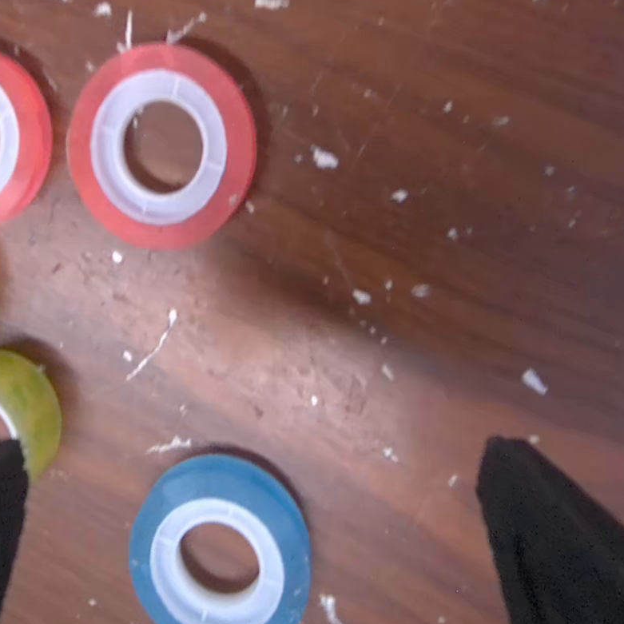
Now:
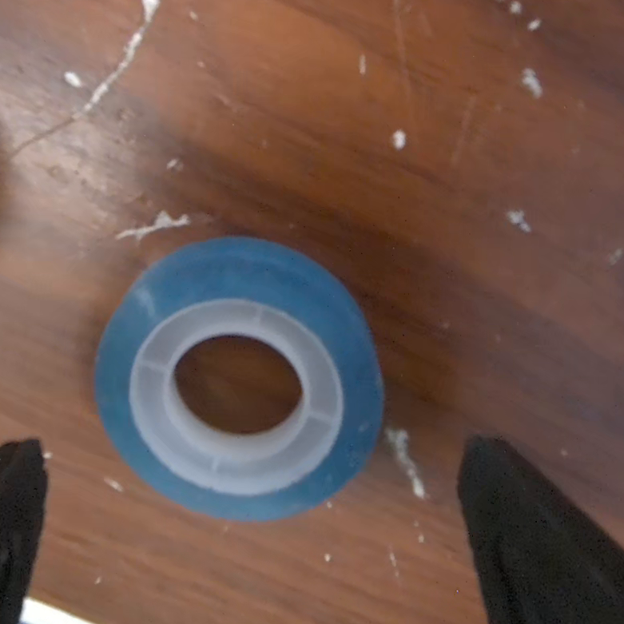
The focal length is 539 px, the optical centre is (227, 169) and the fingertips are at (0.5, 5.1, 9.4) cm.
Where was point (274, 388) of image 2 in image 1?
[242, 561]
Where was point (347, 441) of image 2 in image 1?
[288, 602]
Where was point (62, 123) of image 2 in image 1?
[119, 381]
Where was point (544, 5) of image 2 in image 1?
[388, 331]
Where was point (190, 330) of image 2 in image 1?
[189, 517]
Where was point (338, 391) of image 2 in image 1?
[280, 565]
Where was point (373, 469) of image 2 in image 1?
out of view
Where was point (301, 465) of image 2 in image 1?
[258, 618]
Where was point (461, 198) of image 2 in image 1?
[354, 439]
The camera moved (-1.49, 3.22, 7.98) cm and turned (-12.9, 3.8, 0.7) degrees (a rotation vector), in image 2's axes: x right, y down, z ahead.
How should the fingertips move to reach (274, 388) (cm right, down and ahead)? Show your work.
In image 1: (242, 561)
Lens distortion: small
Without the rotation = (242, 561) rotated by (12.9, -3.8, -0.7) degrees = (210, 399)
Disparity in x = 210 - 274 = -64 px
Pixels from centre = 210 - 227 = -17 px
Depth = (focal length × move right - pixels from centre × move ahead) / disparity = (539 × (-1.49) - (-17) × 7.98) / (-64) = (-803.11 - (-135.66)) / (-64) = -667.45 / (-64) = 10.4 cm
Right of the camera ≈ 0.9 cm
Down from the camera ≈ 4.0 cm
Offset = (right, down, depth) - fingertips = (0.9, 4.0, 10.4) - (0.5, 5.1, 9.4) = (0.4, -1.1, 1.0) cm
Between the fingers? maybe
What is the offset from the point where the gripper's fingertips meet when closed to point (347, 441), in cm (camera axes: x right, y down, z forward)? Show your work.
In image 1: (288, 602)
Lens distortion: small
Without the rotation = (288, 602) rotated by (12.9, -3.8, -0.7) degrees = (250, 428)
Disparity in x = 250 - 347 = -97 px
Pixels from centre = 250 - 227 = 23 px
Depth = (focal length × move right - pixels from centre × move ahead) / disparity = (539 × (-1.49) - 23 × 7.98) / (-97) = (-803.11 - 183.54) / (-97) = -986.65 / (-97) = 10.2 cm
Right of the camera ≈ 2.3 cm
Down from the camera ≈ 4.8 cm
Offset = (right, down, depth) - fingertips = (2.3, 4.8, 10.2) - (0.5, 5.1, 9.4) = (1.8, -0.3, 0.8) cm
Between the fingers? maybe
